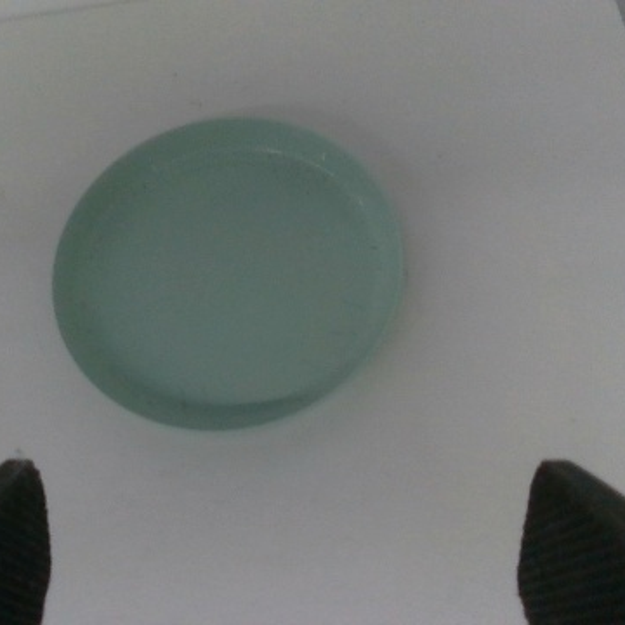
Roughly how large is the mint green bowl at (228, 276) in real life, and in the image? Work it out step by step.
Real size ≈ 18.5 cm
Opposite edges: (54, 273), (401, 273)
Apparent size = 401 − 54 = 347 px
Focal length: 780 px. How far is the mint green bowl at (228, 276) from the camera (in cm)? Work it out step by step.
Depth = focal length × real size ÷ apparent size = 780 × 18.5 ÷ 347 = 41.6 cm
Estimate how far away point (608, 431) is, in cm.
36.7
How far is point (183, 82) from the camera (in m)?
0.50
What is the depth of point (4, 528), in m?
0.10
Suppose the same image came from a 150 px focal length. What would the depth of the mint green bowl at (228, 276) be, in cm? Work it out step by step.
Depth = focal length × real size ÷ apparent size = 150 × 18.5 ÷ 347 = 8.0 cm
